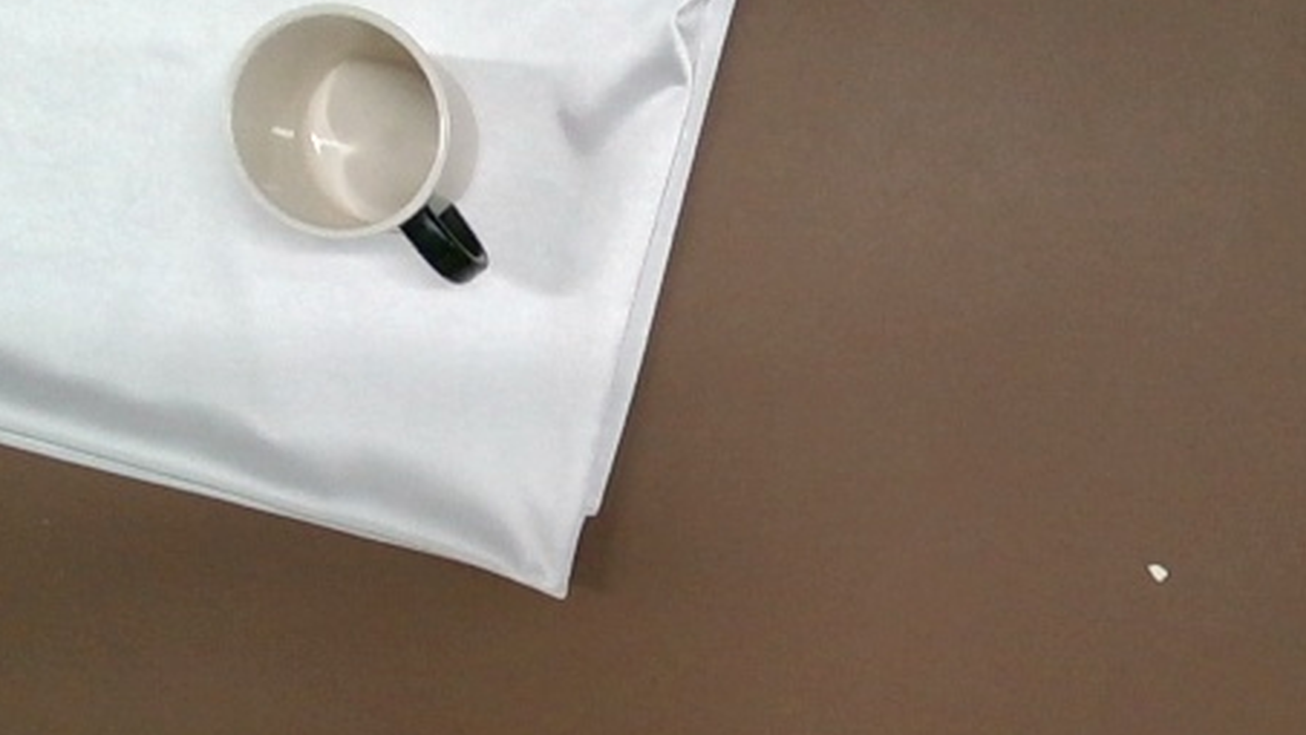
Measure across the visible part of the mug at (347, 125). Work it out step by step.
Physical size ≈ 11.1 cm
Opposite edges: (231, 86), (472, 167)
Size in the image = √((472 − 231)² + (167 − 86)²) = 254 px
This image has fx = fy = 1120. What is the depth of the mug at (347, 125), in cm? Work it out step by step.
Distance from the camera = focal length × physical size ÷ size in the image = 1120 × 11.1 ÷ 254 = 48.9 cm
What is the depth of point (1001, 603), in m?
0.58
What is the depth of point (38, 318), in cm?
54.4
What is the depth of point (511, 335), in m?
0.55
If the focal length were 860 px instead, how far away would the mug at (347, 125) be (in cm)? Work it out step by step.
Distance from the camera = focal length × physical size ÷ size in the image = 860 × 11.1 ÷ 254 = 37.6 cm
